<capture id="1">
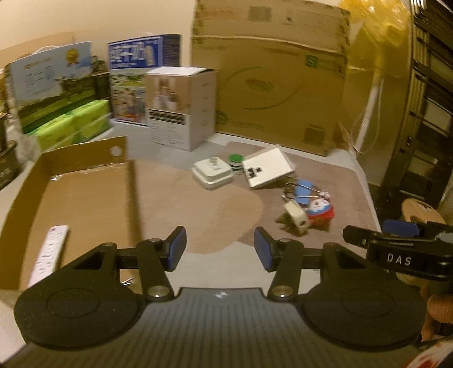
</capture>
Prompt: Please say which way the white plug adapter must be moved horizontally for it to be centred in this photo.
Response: left

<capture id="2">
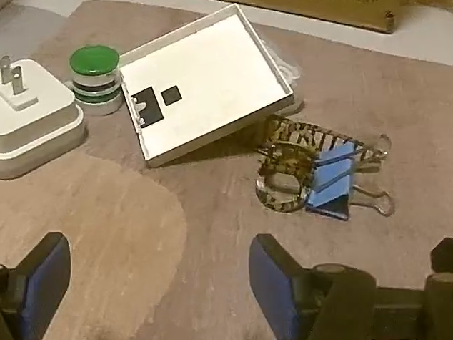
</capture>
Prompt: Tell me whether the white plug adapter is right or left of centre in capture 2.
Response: left

